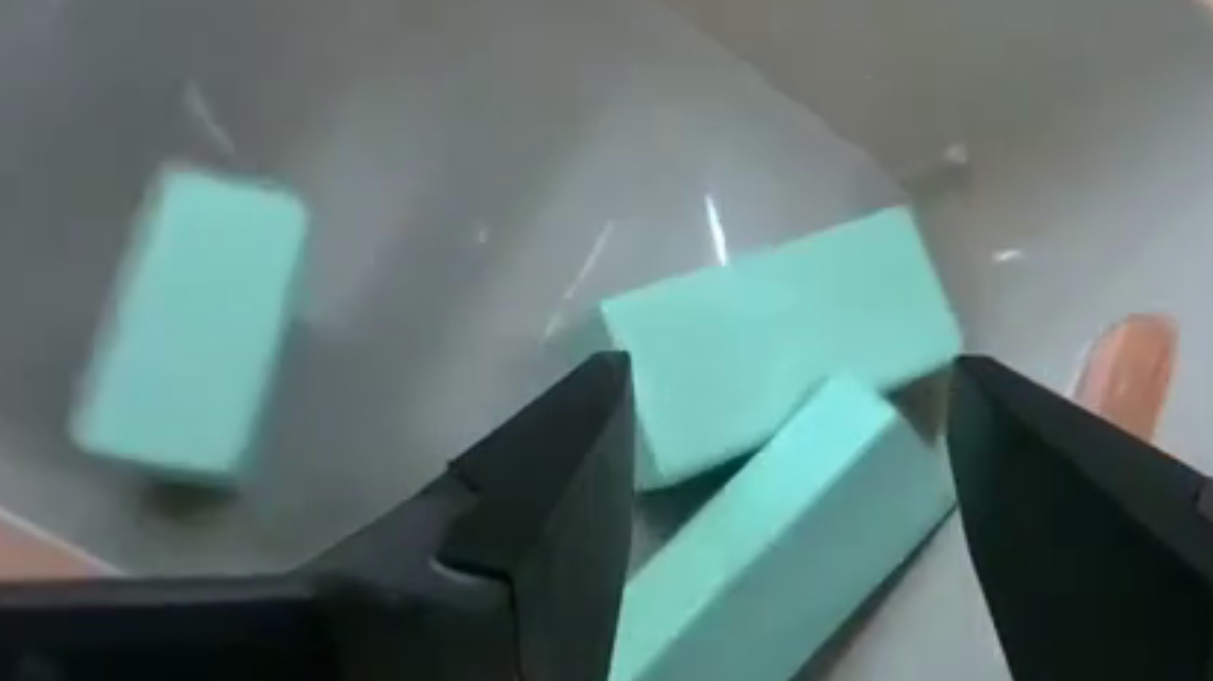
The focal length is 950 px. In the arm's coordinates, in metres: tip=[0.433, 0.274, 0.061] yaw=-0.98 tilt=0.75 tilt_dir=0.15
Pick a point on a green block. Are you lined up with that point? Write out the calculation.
Green block: at (740, 331)
Spot straight below the gripper: (695, 441)
Gap right in the image ≈ 0.007 m
Gap up in the image ≈ 0.018 m
Image right, in the arm's axes = (cos(yaw), sin(yaw)) = (cos(-0.98), sin(-0.98)) = (0.557, -0.830)
Image up, in the arm's axes = (-sin(yaw), cos(yaw)) = (0.830, 0.557)
Move = gap right · image right + gap up · image up = 0.007 · (0.557, -0.830) + 0.018 · (0.830, 0.557) = (0.019, 0.004) m
Target = tip + move = (0.433, 0.274) + (0.019, 0.004) = (0.452, 0.278) m
Length of the move = √(0.019² + 0.004²) = 0.019 m
Lined up (within 0.02 m)? 0.019 < 0.02, so yes
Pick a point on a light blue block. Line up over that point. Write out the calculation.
Light blue block: at (831, 504)
Spot straight below the gripper: (695, 441)
Gap right in the image ≈ 0.019 m
Gap up in the image ≈ -0.009 m
Image right, in the arm's axes = (cos(yaw), sin(yaw)) = (cos(-0.98), sin(-0.98)) = (0.557, -0.830)
Image up, in the arm's axes = (-sin(yaw), cos(yaw)) = (0.830, 0.557)
Move = gap right · image right + gap up · image up = 0.019 · (0.557, -0.830) + (-0.009) · (0.830, 0.557) = (0.003, -0.021) m
Target = tip + move = (0.433, 0.274) + (0.003, -0.021) = (0.436, 0.253) m
Length of the move = √(0.003² + (-0.021)²) = 0.021 m
Already lined up (within 0.02 m)? 0.021 ≥ 0.02, so no
